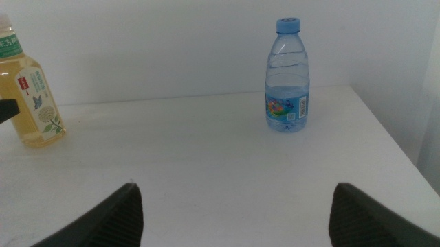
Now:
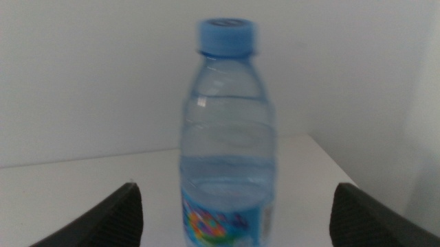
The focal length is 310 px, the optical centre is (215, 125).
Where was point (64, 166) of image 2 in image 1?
[202, 96]
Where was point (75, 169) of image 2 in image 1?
[208, 97]
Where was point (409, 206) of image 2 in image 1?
[422, 138]
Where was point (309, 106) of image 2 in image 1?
[349, 66]
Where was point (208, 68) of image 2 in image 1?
[279, 38]
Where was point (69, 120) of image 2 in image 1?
[206, 71]
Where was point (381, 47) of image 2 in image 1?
[401, 27]
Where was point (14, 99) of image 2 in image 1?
[182, 59]
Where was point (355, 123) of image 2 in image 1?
[384, 79]
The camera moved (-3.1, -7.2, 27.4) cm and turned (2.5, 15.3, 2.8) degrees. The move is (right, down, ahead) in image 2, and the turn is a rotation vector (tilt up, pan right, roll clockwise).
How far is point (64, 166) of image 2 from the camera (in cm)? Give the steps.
In image 1: (202, 96)
Lens distortion: small
Corrected for the turn = (202, 96) rotated by (-2.5, -15.3, -2.8) degrees = (115, 111)
Shift in y = 111 − 166 = -55 px
Pixels from centre = 111 − 125 = -14 px
Depth = (focal length × move down − pixels from centre × move ahead) / shift = (310 × (-7.2) − (-14) × 27.4) / (-55) = (-2232 − (-383.6)) / (-55) = -1848.4 / (-55) = 33.6 cm
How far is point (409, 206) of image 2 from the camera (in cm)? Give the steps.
In image 1: (422, 138)
Lens distortion: small
Corrected for the turn = (422, 138) rotated by (-2.5, -15.3, -2.8) degrees = (319, 142)
Shift in x = 319 − 409 = -90 px
Pixels from centre = 319 − 215 = 104 px
Depth = (focal length × move right − pixels from centre × move ahead) / shift = (310 × (-3.1) − 104 × 27.4) / (-90) = (-961 − 2849.6) / (-90) = -3810.6 / (-90) = 42.3 cm
